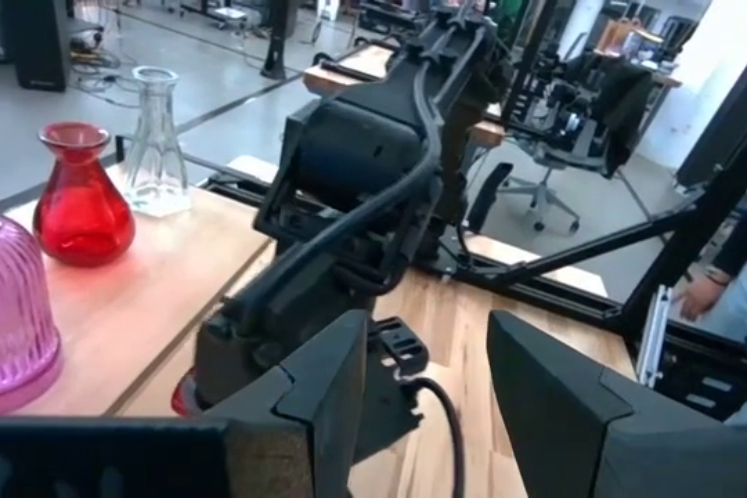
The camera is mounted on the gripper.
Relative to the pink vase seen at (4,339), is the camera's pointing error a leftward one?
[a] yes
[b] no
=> b
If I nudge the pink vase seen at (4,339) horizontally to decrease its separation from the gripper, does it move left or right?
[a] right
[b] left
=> a
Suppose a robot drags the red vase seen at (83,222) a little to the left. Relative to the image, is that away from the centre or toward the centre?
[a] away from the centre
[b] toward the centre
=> a
